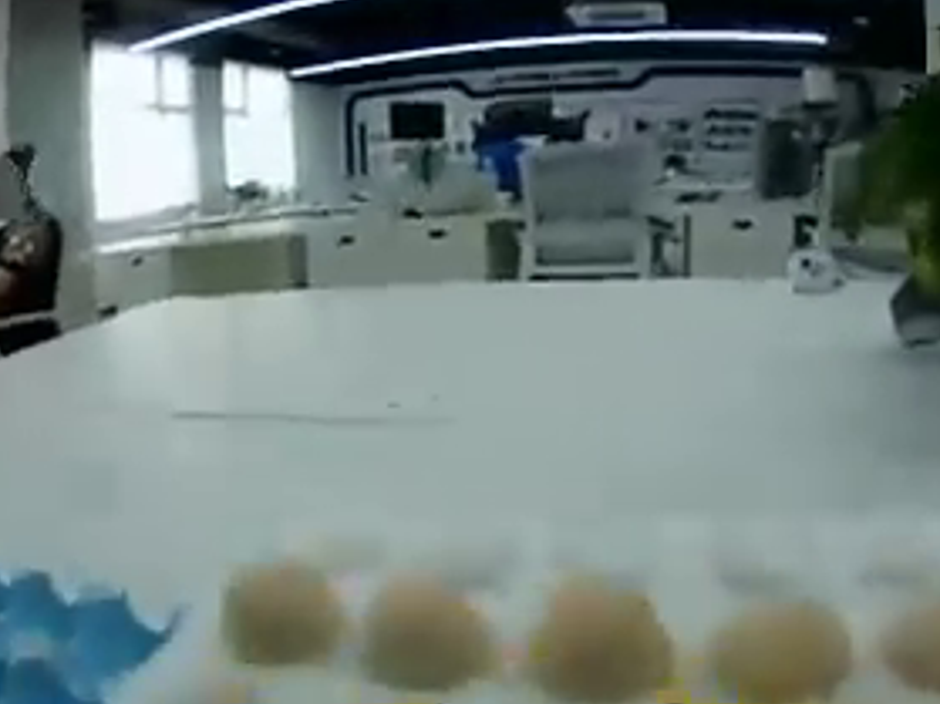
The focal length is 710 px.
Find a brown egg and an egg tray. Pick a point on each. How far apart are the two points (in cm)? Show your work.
Brown egg: pixel (598, 648), depth ≈ 18.9 cm
Egg tray: pixel (28, 658), depth ≈ 18.0 cm
Difference in the image plane ≈ 19.5 cm
Depth difference = 18.9 - 18.0 = 0.9 cm
Distance = √(difference in the image plane² + depth difference²) = √(19.5² + 0.9²) = 19.5 cm
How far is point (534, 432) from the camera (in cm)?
49.1
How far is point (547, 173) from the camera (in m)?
2.605
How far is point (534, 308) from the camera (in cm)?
89.0
